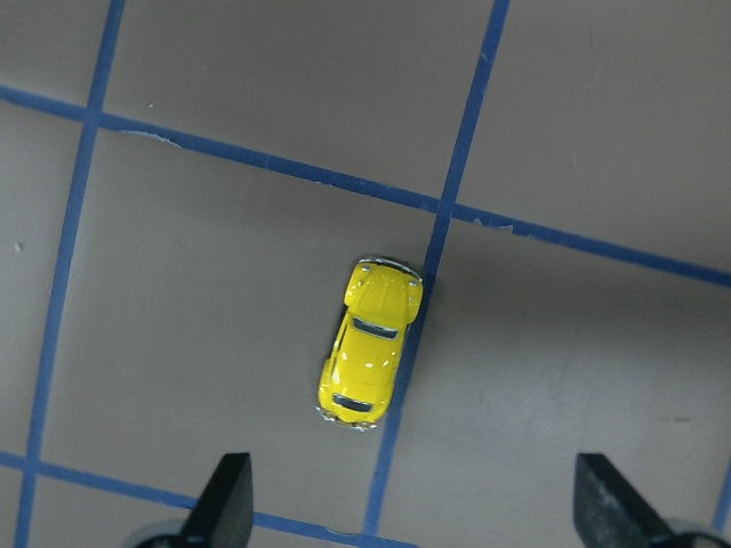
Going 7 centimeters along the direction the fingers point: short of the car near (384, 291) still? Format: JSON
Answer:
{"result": true}
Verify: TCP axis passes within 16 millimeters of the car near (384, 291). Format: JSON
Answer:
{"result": false}
